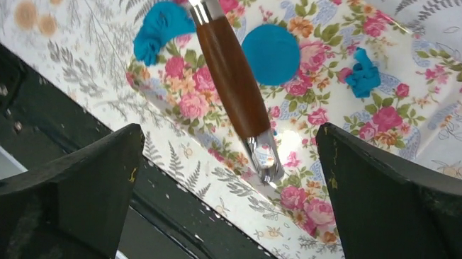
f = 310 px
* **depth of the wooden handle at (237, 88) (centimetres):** 18
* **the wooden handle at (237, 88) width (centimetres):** 2
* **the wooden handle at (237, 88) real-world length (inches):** 3
